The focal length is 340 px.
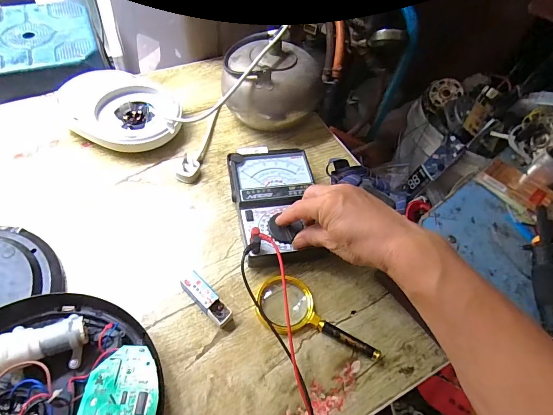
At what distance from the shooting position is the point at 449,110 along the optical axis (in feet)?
2.604

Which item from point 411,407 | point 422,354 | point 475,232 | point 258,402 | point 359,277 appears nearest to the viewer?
point 258,402

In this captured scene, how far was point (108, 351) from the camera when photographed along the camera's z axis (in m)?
0.337

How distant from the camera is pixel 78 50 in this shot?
687 millimetres

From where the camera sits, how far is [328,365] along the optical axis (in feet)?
1.260

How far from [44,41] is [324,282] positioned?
750 mm

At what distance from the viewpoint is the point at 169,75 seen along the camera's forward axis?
66.6 centimetres

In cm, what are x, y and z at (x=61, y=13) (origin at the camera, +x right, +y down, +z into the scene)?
(-48.9, -43.9, 75.4)

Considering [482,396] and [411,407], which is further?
[411,407]

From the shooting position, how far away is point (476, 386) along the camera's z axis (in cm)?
27.1

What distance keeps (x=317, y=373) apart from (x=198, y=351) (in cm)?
13.5

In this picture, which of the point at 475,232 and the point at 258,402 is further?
the point at 475,232

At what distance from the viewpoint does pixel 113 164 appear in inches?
20.47

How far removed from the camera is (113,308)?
366 mm

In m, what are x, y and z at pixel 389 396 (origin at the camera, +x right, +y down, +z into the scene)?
(0.122, 0.205, 0.374)

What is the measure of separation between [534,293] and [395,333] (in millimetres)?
221

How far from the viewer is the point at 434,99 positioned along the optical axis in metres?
0.869

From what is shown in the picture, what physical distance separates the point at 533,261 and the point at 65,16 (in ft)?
3.324

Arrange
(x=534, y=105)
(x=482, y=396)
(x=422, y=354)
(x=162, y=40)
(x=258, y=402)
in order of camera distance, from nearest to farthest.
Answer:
(x=482, y=396) → (x=258, y=402) → (x=422, y=354) → (x=534, y=105) → (x=162, y=40)

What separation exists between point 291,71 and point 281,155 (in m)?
0.136

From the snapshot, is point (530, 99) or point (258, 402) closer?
point (258, 402)

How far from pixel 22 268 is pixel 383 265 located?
1.342ft

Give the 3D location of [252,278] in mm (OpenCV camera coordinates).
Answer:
(-31, 91, 436)
